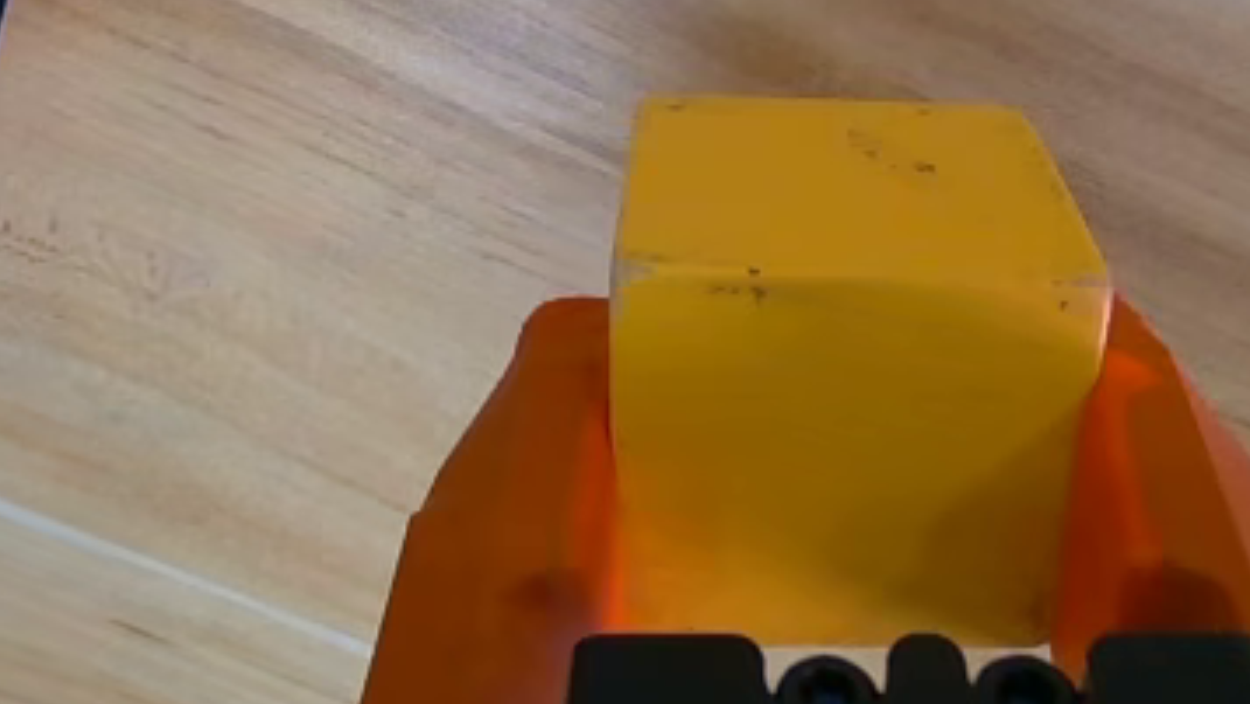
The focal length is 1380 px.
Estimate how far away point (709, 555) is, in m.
0.128
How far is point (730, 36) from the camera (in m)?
0.186
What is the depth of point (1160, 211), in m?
0.195
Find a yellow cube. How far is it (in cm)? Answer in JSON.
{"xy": [859, 285], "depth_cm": 11.4}
